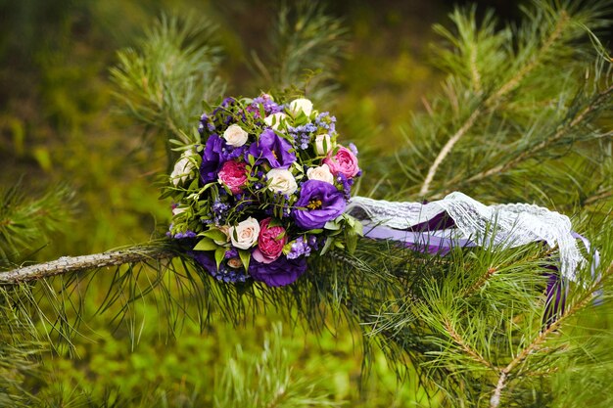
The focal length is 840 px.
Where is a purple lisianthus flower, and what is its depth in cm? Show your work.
Position in the image: (277, 270)
Edge pixels: (249, 273), (306, 268)
Span in the image = √((306 − 249)² + (273 − 268)²) = 57 px
True span ≈ 7.0 cm
Distance from the camera = focal length × true span ÷ span in the image = 840 × 7.0 ÷ 57 = 103.2 cm
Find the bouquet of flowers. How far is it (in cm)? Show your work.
Position in the image: (263, 190)
Edge pixels: (195, 258), (334, 119)
Span in the image = √((334 − 195)² + (258 − 119)²) = 197 px
True span ≈ 23.8 cm
Distance from the camera = focal length × true span ÷ span in the image = 840 × 23.8 ÷ 197 = 101.5 cm
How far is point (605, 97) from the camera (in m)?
1.224
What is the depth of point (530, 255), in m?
0.972
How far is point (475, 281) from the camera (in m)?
0.957
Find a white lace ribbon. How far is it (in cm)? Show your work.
Position in the image: (484, 223)
Edge pixels: (351, 200), (574, 239)
Span in the image = √((574 − 351)² + (239 − 200)²) = 226 px
True span ≈ 27.6 cm
Distance from the camera = focal length × true span ÷ span in the image = 840 × 27.6 ÷ 226 = 102.6 cm
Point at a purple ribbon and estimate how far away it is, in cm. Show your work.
Position in the image: (447, 244)
Edge pixels: (360, 220), (593, 277)
Span in the image = √((593 − 360)² + (277 − 220)²) = 240 px
True span ≈ 30.0 cm
Distance from the camera = focal length × true span ÷ span in the image = 840 × 30.0 ÷ 240 = 105.0 cm
